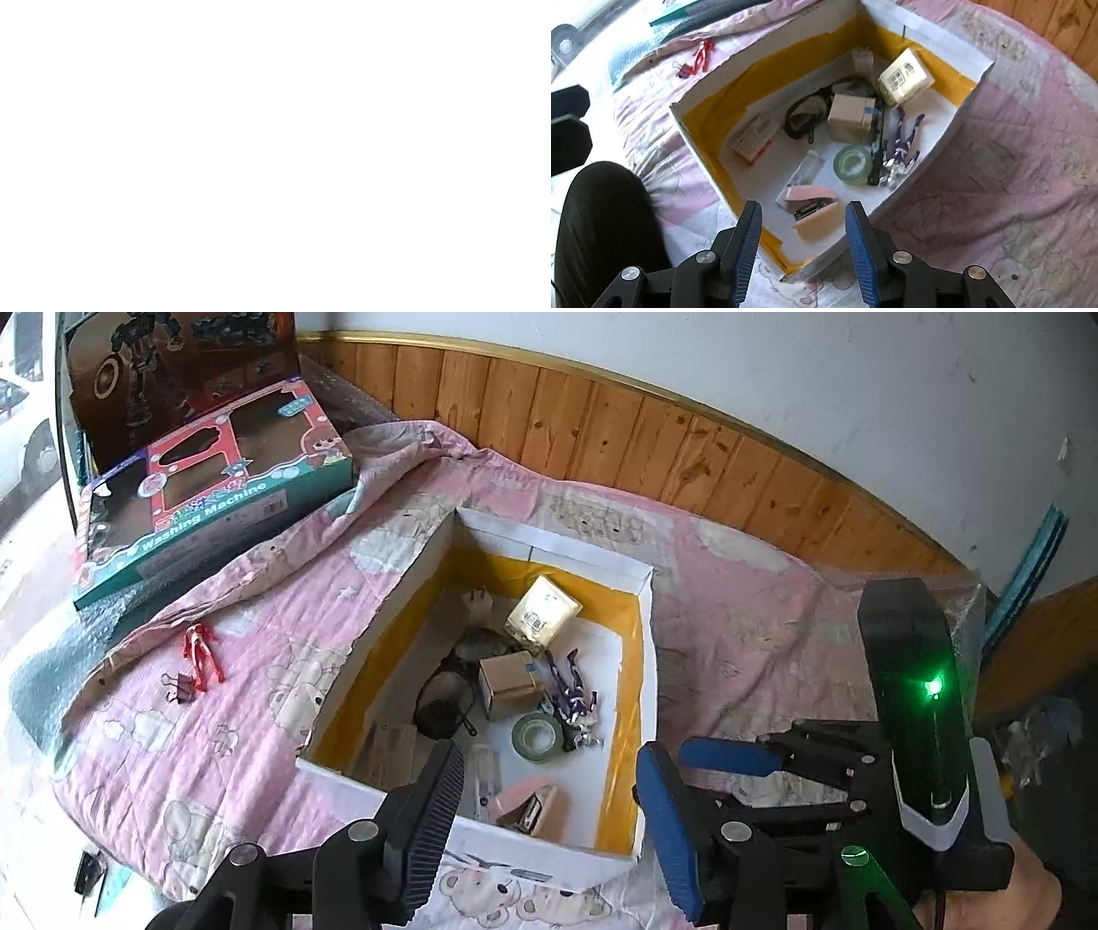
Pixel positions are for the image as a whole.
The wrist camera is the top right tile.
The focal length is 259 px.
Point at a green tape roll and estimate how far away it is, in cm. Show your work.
Position in the image: (852, 163)
Edge pixels: (849, 184), (857, 144)
Apparent span = sqrt((857 - 849)**2 + (184 - 144)**2) = 41 px
Real span ~ 5.1 cm
Distance from the camera = focal length * real span / apparent span = 259 * 5.1 / 41 = 32.2 cm
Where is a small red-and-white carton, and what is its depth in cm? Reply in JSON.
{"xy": [753, 135], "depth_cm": 35.8}
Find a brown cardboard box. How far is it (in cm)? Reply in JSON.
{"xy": [850, 116], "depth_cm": 30.8}
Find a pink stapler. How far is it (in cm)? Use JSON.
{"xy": [812, 206], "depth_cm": 28.3}
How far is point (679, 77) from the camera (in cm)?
48.6
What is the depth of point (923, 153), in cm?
31.3
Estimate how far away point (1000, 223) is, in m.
0.242
